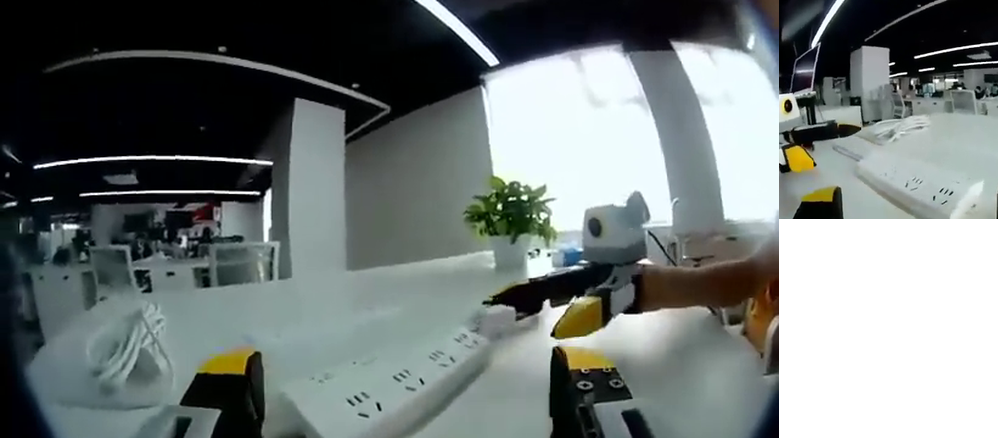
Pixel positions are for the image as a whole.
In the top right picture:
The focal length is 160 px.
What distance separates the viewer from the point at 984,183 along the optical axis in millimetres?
198

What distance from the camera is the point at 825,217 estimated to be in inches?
2.75

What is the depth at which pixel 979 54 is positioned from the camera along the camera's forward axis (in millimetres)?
4575

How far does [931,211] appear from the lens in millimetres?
141

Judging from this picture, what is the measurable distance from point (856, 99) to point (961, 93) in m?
3.415

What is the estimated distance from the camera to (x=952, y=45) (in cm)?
479.1

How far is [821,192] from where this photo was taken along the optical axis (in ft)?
0.326

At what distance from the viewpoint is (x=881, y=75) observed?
5.064 m

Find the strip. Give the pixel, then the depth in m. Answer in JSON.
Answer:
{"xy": [921, 189], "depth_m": 0.178}

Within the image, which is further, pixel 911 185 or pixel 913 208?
pixel 911 185

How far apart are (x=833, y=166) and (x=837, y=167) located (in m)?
0.015

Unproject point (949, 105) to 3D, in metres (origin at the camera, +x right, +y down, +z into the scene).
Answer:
(1.113, -0.079, 2.773)

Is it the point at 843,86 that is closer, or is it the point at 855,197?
the point at 855,197

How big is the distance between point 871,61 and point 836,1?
102.86 inches

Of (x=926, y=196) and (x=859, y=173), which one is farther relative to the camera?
(x=859, y=173)

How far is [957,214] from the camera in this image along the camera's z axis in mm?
138

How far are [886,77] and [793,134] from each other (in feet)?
16.267

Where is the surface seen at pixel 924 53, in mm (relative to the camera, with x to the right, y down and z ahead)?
(1236, -2067, 5412)
